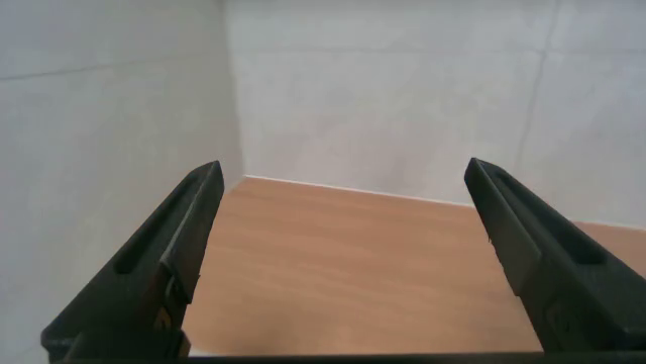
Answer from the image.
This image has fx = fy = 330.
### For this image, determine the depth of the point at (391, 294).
About 24 inches.

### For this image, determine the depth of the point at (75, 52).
About 21 inches.

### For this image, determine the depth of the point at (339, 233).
About 31 inches.

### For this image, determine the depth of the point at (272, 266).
About 27 inches.

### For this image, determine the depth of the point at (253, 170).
About 41 inches.

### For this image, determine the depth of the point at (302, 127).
About 37 inches.

